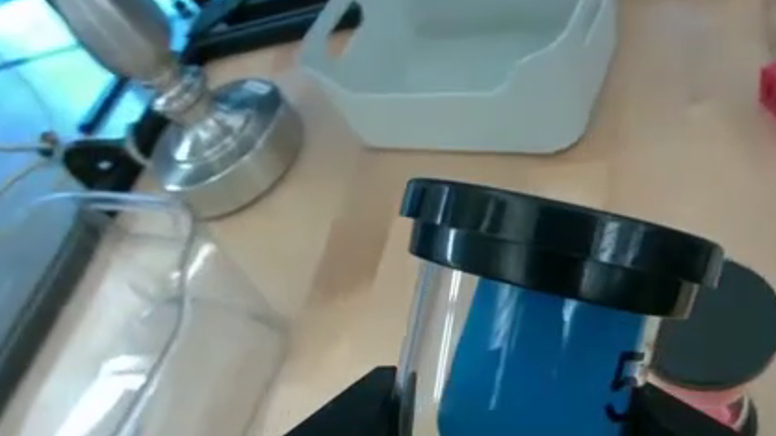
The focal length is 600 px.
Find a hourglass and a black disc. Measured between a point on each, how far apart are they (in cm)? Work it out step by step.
Hourglass: at (554, 277), depth: about 7.7 cm
Black disc: at (715, 347), depth: about 18.3 cm
Gap across the image: about 7.2 cm
Depth gap = 18.3 - 7.7 = 10.6 cm
Total distance = sqrt(gap across the image^2 + depth gap^2) = sqrt(7.2^2 + 10.6^2) = 12.8 cm
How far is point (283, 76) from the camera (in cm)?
56.6
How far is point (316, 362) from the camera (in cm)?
36.5
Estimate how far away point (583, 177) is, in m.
0.371
